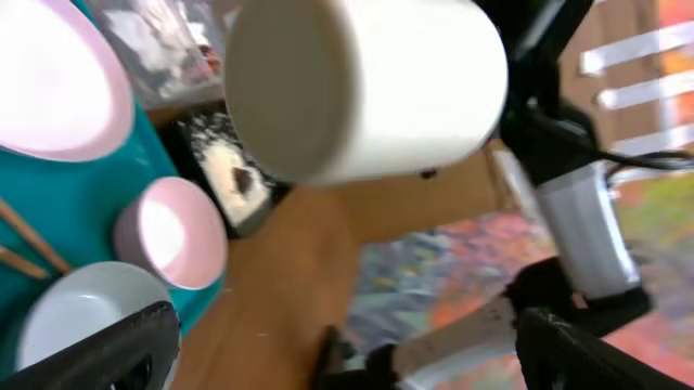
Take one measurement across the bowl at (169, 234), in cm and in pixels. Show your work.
Real size ≈ 12.0 cm
Opposite edges: (129, 207), (226, 258)
Size in the image = √((226 - 129)² + (258 - 207)²) = 110 px
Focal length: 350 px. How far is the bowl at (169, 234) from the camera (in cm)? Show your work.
Distance = focal length × real size / size in the image = 350 × 12.0 / 110 = 38.2 cm
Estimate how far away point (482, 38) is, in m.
0.12
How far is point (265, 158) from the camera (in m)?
0.11
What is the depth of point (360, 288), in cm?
119.9
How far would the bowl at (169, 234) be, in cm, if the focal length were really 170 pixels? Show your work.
Distance = focal length × real size / size in the image = 170 × 12.0 / 110 = 18.5 cm
